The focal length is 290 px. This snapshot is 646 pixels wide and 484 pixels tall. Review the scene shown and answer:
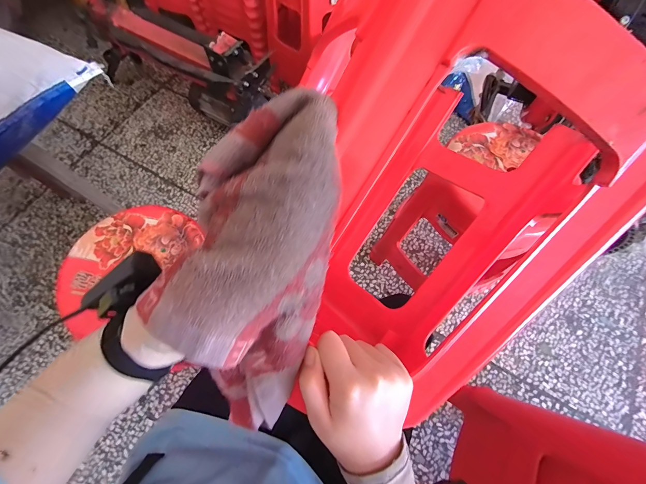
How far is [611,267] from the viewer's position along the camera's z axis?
3.760ft

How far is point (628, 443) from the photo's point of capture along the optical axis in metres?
0.407

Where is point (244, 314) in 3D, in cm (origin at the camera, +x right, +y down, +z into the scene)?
(-5.4, 5.0, 20.0)

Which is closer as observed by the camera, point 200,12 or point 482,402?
point 482,402

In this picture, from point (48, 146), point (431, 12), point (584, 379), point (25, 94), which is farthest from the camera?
point (48, 146)

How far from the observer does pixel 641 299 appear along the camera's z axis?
1112 millimetres

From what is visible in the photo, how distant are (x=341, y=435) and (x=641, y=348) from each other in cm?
141.2

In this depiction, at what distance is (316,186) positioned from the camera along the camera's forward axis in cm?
19.9

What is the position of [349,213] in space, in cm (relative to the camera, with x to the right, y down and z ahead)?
(2.1, -2.2, 23.2)

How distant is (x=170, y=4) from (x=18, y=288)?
1.436 m

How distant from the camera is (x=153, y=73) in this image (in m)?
1.549

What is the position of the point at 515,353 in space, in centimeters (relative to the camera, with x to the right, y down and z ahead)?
(67.9, 39.3, 102.6)

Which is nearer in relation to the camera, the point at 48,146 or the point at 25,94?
the point at 25,94

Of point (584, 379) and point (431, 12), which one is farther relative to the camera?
point (584, 379)

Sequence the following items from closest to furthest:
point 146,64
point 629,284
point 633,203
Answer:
1. point 633,203
2. point 629,284
3. point 146,64

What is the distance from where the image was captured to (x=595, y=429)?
46.2cm

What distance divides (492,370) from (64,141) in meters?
2.052

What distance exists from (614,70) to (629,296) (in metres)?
1.379

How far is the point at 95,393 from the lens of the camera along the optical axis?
240mm

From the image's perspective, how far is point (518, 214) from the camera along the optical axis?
464 millimetres

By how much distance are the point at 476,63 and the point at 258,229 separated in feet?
4.906

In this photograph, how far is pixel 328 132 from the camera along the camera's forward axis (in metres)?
0.203

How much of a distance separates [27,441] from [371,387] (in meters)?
0.259
